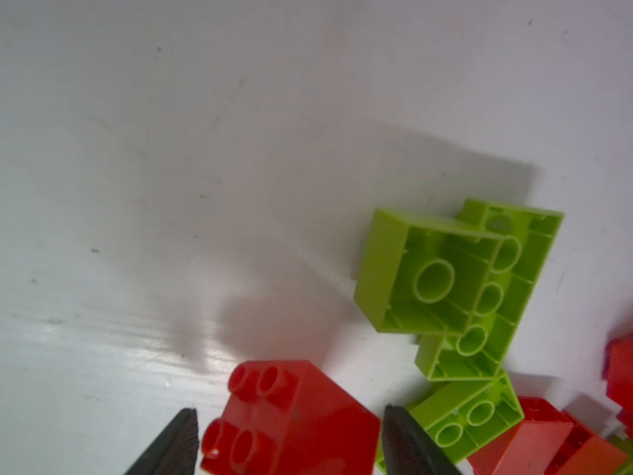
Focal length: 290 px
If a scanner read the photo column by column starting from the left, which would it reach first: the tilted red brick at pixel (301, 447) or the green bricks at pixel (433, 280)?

the tilted red brick

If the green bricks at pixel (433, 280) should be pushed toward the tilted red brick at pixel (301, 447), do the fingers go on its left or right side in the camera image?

right

